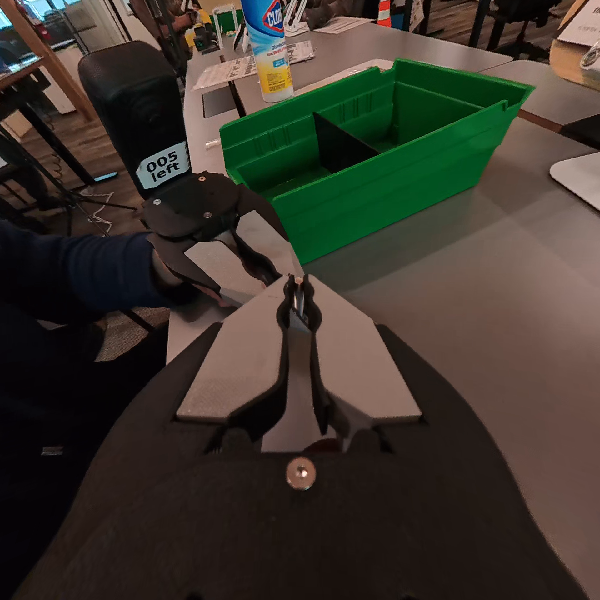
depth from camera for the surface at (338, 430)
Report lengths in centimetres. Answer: 7.5
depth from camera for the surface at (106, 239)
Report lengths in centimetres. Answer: 31.4
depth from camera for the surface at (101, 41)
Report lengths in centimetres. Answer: 439.0
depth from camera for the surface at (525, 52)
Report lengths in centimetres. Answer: 216.9
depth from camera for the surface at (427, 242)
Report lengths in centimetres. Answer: 28.9
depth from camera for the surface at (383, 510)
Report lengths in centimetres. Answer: 4.5
